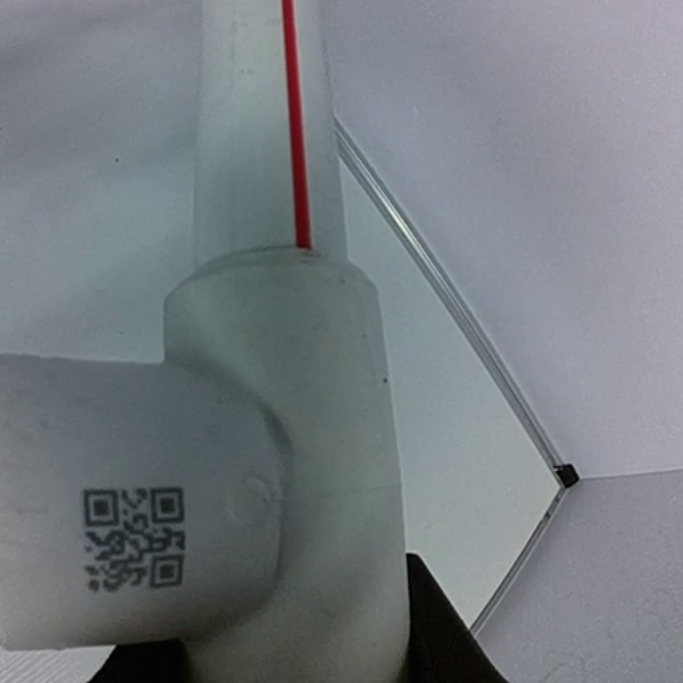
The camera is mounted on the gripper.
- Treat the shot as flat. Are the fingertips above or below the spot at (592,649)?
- The fingertips appear above the spot at (592,649) in the shot.
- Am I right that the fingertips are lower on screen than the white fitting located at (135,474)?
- Yes.
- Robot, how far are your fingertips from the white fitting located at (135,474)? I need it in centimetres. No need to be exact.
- Close to 6cm.
